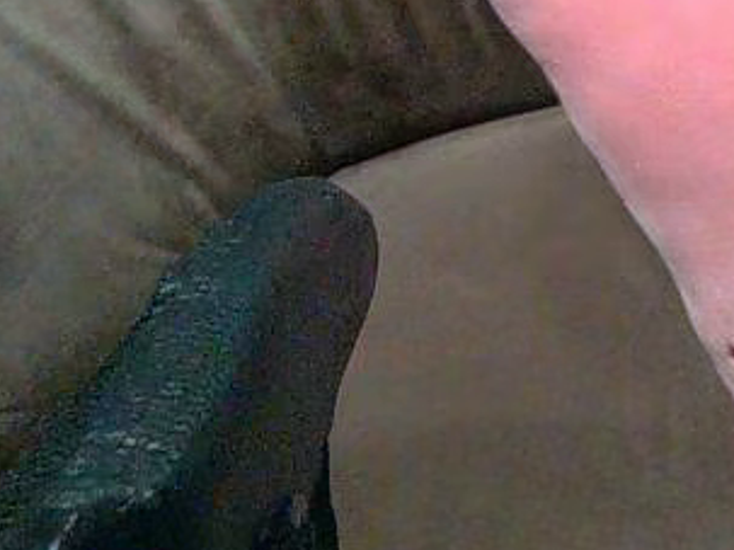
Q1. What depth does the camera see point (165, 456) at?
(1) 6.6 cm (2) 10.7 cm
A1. 1

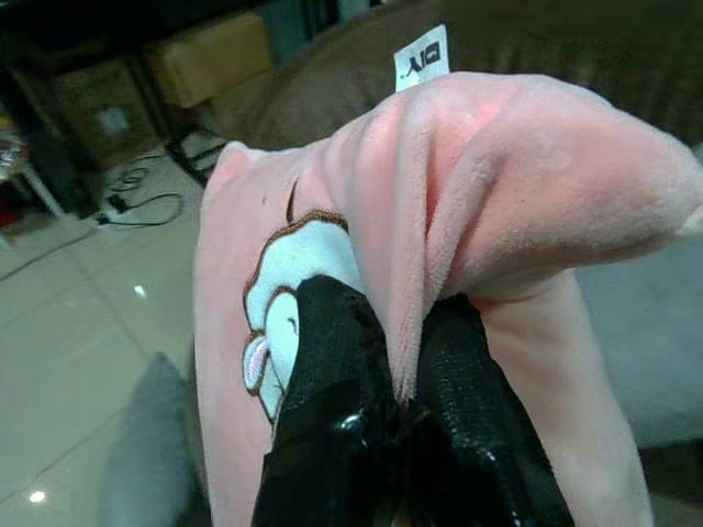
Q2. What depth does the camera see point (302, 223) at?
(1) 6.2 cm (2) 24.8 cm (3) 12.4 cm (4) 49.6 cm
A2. 3

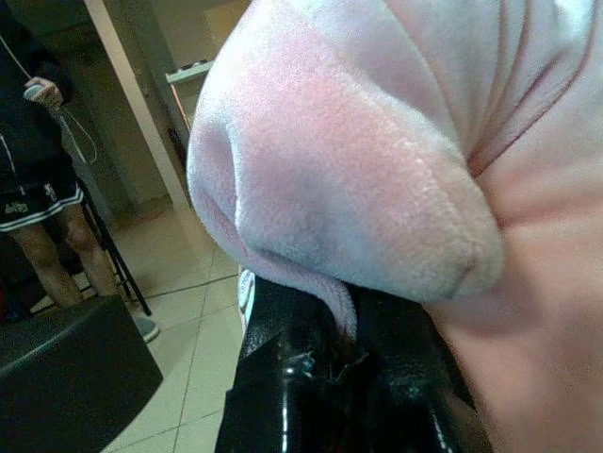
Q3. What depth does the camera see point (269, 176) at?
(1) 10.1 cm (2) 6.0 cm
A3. 2

